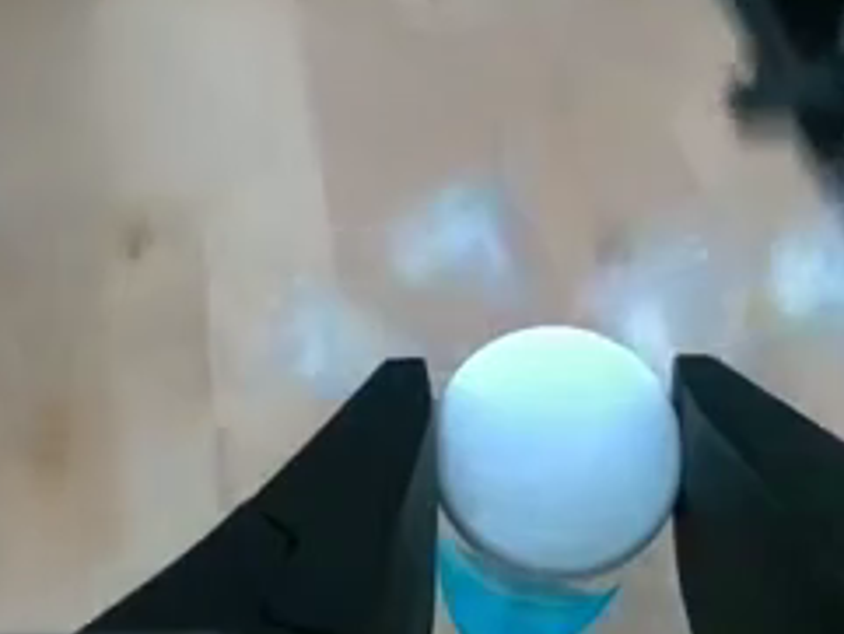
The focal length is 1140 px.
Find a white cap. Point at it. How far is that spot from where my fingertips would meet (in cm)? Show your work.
Where the fingertips would meet: pixel (542, 398), depth ≈ 11.0 cm
White cap: pixel (555, 415), depth ≈ 9.7 cm
Ahead = object depth - fingertip depth = 9.7 - 11.0 = -1.3 cm
Right of the fingertips ≈ 0.0 cm
Down from the fingertips ≈ -0.1 cm
Straight-line distance = sqrt(ahead^2 + right^2 + down^2) = sqrt((-1.3)^2 + 0.0^2 + (-0.1)^2) = 1.3 cm
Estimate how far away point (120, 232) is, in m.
0.427
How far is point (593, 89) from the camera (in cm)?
47.4
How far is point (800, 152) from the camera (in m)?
0.449
